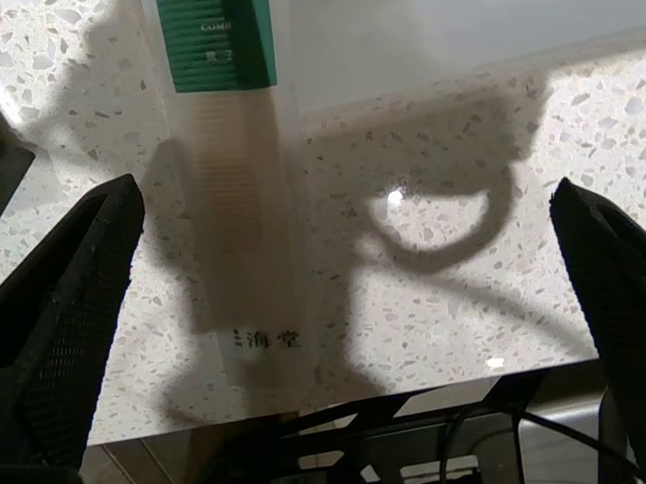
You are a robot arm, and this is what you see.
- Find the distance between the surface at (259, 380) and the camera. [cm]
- Roughly 23.2 centimetres
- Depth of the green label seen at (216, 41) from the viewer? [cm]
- Roughly 15.0 centimetres
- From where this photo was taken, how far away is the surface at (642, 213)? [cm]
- Roughly 19.3 centimetres
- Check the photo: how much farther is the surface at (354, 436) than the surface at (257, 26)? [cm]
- Roughly 23.9 centimetres
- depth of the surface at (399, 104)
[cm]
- Roughly 16.8 centimetres
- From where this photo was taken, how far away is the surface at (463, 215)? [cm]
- Roughly 19.1 centimetres
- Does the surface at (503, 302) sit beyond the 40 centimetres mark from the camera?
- No
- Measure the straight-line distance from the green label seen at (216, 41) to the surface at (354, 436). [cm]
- Roughly 30.3 centimetres
